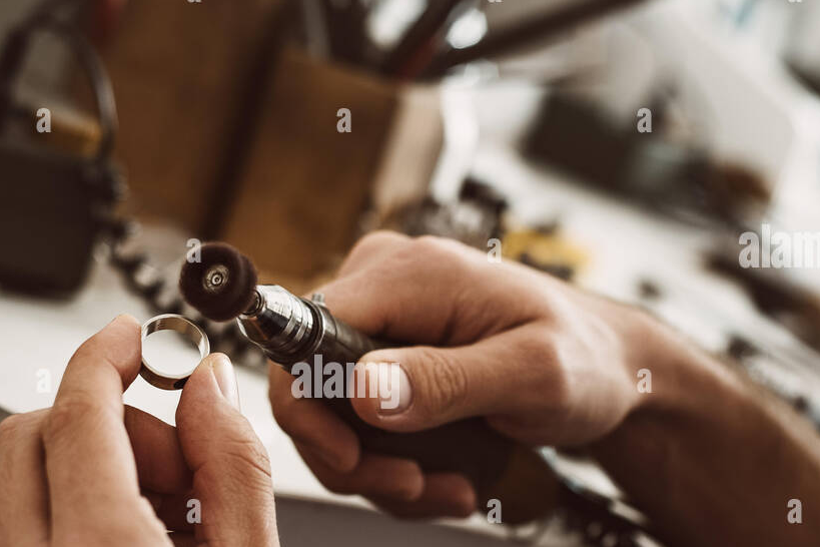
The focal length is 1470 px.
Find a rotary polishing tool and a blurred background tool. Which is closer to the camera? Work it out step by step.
Rotary polishing tool: pixel (343, 347), depth ~ 51.5 cm
Blurred background tool: pixel (555, 21), depth ~ 79.9 cm
Compare the depths: 51.5 < 79.9
Closer to the camera: rotary polishing tool
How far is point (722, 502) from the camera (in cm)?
67.7
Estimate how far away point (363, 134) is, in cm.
78.1
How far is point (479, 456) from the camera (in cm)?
58.0
